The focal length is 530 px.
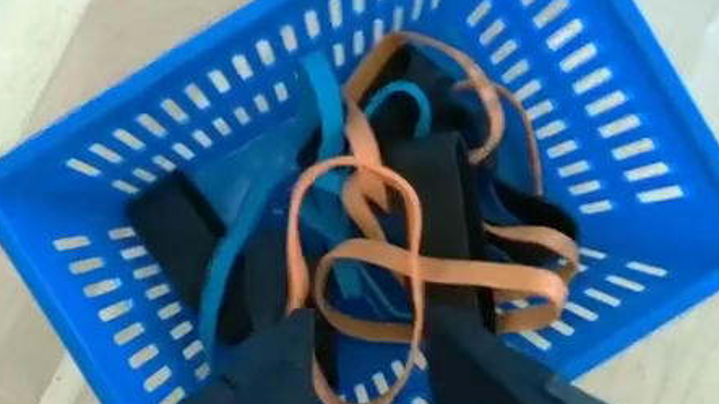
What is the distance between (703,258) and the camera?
0.13 meters

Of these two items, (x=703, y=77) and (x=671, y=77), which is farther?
(x=703, y=77)

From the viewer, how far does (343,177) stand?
146 millimetres

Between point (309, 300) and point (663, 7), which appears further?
point (663, 7)

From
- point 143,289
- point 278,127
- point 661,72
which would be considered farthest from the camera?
point 278,127

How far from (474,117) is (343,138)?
1.58 inches

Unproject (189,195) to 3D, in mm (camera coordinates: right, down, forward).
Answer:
(-52, -2, 158)

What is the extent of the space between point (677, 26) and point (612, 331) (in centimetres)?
12.1

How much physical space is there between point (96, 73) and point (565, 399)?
17.0 centimetres

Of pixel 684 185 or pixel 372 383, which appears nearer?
pixel 684 185

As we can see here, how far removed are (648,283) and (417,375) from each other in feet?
0.21

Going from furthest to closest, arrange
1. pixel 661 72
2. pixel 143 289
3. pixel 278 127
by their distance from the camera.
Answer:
pixel 278 127 → pixel 143 289 → pixel 661 72

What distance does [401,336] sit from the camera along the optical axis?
16.0 cm

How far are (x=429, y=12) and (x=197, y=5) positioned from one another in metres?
0.08

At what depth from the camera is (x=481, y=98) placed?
6.00 inches

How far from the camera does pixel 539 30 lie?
5.94 inches

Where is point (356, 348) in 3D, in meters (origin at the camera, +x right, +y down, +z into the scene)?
(-0.001, 0.048, 0.170)

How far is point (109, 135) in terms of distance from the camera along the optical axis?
0.13 metres

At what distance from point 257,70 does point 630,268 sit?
0.11 meters

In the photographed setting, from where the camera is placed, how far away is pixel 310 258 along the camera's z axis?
5.97 inches

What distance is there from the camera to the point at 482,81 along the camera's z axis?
0.15 metres

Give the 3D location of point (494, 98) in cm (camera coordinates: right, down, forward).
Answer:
(3.7, -2.8, 15.1)

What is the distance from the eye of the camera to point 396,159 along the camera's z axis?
0.14 m
